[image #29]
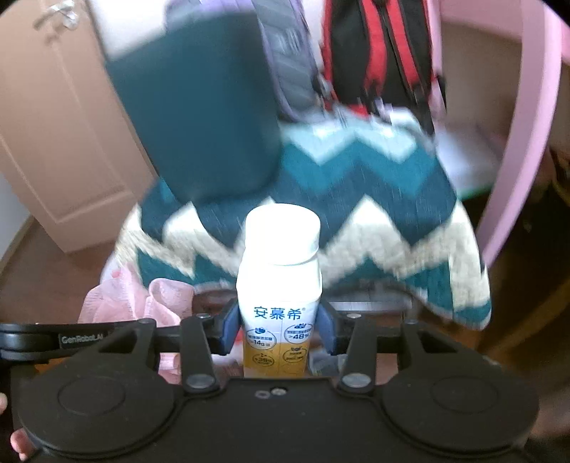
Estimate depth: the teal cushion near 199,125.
Maybe 32.1 centimeters.
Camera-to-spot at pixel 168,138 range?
About 33.9 centimeters.
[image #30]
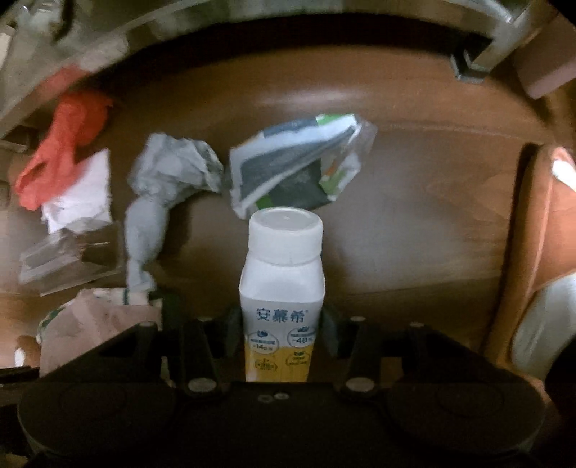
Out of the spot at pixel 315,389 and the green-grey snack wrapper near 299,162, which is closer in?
the spot at pixel 315,389
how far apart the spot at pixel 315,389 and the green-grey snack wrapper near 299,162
Roughly 17.3 centimeters in a straight line.
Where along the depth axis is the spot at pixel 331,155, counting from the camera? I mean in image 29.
Depth: 46.9 centimeters.
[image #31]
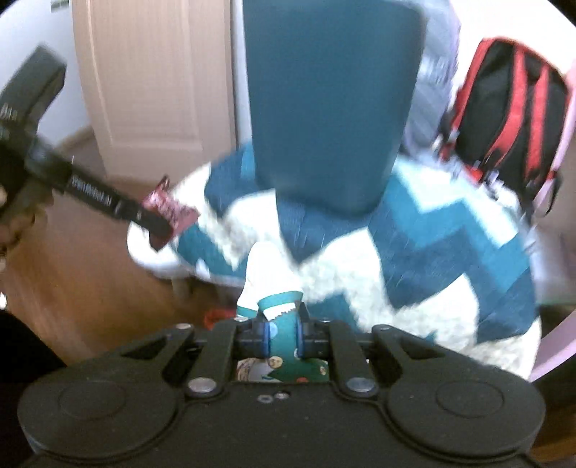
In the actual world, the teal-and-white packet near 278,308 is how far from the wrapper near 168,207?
About 15.1 centimeters.
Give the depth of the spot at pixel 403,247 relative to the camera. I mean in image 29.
Roughly 36.6 centimeters from the viewpoint.
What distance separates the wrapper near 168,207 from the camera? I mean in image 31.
I'd say 21.9 centimeters.
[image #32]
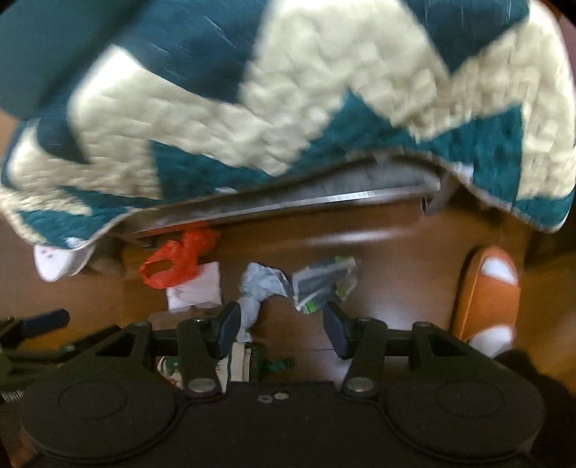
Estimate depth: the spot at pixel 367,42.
10.4 centimeters or so.
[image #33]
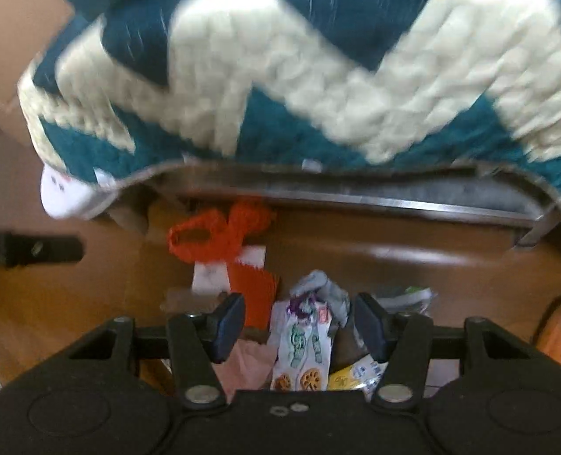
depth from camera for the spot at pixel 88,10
Its depth is about 20.0 centimeters.
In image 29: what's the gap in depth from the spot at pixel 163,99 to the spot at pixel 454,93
27.5 centimeters behind.
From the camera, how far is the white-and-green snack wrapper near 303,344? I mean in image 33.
Close to 38.1 centimeters.
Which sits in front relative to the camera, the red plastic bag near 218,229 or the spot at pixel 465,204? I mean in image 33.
I'd say the spot at pixel 465,204.
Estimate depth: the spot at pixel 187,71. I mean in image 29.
Roughly 25.8 centimeters from the viewpoint.
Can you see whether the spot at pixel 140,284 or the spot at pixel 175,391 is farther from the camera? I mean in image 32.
the spot at pixel 140,284
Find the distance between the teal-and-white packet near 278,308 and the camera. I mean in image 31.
Maybe 12.5 centimeters.
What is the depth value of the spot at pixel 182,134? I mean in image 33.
Around 27.7 centimeters.
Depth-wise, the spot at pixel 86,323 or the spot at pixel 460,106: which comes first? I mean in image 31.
The spot at pixel 460,106 is closer.
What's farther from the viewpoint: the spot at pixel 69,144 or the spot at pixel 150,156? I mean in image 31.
The spot at pixel 69,144 is further away.
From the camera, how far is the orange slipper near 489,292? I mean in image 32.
I'd estimate 30.6 centimeters.
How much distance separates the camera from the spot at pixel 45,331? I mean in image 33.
Somewhere near 65.4 centimeters.
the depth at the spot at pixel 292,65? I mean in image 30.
I'd estimate 20.9 centimeters.
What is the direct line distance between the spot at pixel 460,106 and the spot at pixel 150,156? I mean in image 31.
My estimate is 111.1 centimeters.
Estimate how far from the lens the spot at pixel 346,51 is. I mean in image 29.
It's about 48.6 centimeters away.
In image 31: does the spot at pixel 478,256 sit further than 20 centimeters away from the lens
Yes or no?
Yes
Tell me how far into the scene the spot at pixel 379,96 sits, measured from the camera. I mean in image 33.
Roughly 17.8 centimeters.
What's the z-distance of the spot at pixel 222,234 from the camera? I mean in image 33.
About 51.3 centimeters.
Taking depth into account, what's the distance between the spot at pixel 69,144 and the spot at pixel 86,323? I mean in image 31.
Around 191.2 centimeters.
